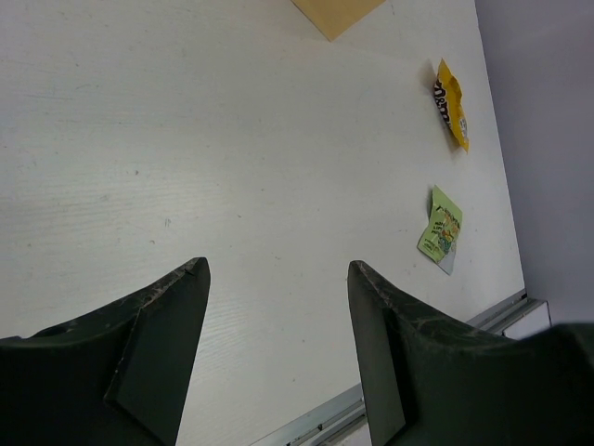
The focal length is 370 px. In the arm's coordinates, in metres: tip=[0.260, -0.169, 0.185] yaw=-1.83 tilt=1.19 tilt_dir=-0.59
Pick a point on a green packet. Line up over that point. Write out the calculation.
Green packet: at (440, 236)
Where the gripper would land: (148, 280)
Error right in the image: about 0.392 m
Error up in the image: about 0.072 m
Image right, in the arm's axes = (cos(yaw), sin(yaw)) = (cos(-1.83), sin(-1.83)) = (-0.256, -0.967)
Image up, in the arm's axes = (-sin(yaw), cos(yaw)) = (0.967, -0.256)
Move = error right * image right + error up * image up = 0.392 * (-0.256, -0.967) + 0.072 * (0.967, -0.256) = (-0.031, -0.397) m
New position = tip + move = (0.260, -0.169) + (-0.031, -0.397) = (0.229, -0.566) m
Length of the move = sqrt((-0.031)^2 + (-0.397)^2) = 0.398 m
Lined up before moving (within 0.02 m)? 0.398 >= 0.02, so no
